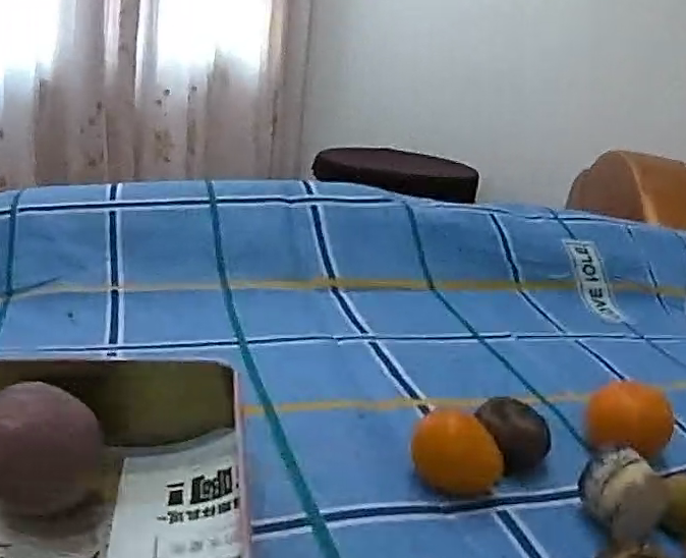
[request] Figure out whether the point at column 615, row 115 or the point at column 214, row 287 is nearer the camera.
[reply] point at column 214, row 287
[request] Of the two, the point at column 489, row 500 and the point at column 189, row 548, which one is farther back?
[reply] point at column 489, row 500
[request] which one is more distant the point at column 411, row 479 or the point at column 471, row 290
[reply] point at column 471, row 290
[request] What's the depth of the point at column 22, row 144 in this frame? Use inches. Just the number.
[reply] 47.7
